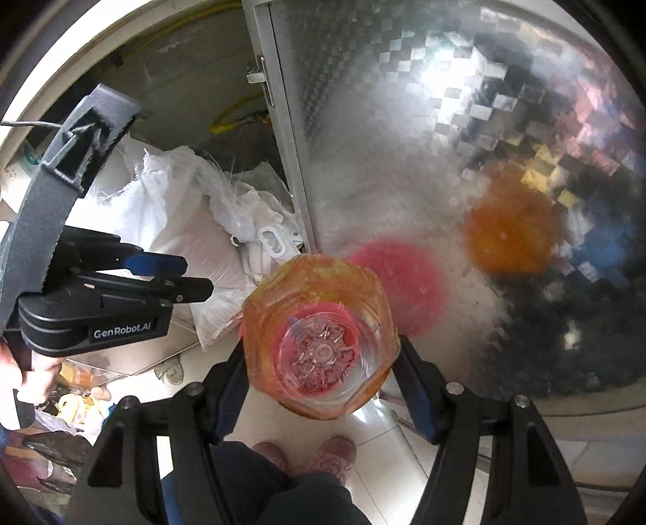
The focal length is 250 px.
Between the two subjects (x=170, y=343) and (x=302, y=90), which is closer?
(x=302, y=90)

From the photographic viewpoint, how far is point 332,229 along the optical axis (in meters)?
0.306

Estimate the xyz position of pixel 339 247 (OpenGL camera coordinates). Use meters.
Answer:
(0.020, 0.037, -0.322)

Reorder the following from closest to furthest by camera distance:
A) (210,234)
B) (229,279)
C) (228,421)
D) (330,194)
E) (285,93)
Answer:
(228,421)
(285,93)
(330,194)
(210,234)
(229,279)

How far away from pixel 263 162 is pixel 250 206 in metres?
0.085

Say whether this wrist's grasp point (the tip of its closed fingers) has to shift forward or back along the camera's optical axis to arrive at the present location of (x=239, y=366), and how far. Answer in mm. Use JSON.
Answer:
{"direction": "back", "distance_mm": 41}

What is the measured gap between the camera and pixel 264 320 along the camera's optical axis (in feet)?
0.292

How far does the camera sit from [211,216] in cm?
40.6

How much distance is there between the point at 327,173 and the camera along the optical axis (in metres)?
0.217

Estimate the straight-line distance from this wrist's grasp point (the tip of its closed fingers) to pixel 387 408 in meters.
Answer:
0.566

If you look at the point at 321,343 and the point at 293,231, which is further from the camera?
the point at 293,231

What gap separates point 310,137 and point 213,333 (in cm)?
53.4

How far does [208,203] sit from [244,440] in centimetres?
62.7

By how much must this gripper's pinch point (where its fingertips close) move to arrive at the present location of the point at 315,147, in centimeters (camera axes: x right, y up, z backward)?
(-0.9, 15.2, -7.1)

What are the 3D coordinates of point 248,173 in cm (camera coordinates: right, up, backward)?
(-13.9, 18.6, -40.5)

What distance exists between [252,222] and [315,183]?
0.219 metres

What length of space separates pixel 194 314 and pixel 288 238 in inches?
12.45

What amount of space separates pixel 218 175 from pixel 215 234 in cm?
13.4

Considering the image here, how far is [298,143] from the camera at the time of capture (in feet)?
0.728

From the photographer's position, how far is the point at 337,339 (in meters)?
0.086

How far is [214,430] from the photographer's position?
0.057 metres

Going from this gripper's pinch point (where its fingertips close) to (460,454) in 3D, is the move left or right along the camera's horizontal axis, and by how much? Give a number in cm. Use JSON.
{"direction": "right", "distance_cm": 3.2}

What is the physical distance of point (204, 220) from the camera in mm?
390

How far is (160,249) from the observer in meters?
0.328

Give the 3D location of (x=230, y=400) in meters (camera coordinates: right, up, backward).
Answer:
(-0.033, -0.044, -0.074)

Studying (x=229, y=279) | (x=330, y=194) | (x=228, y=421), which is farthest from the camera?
(x=229, y=279)

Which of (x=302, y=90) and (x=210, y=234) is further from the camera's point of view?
(x=210, y=234)
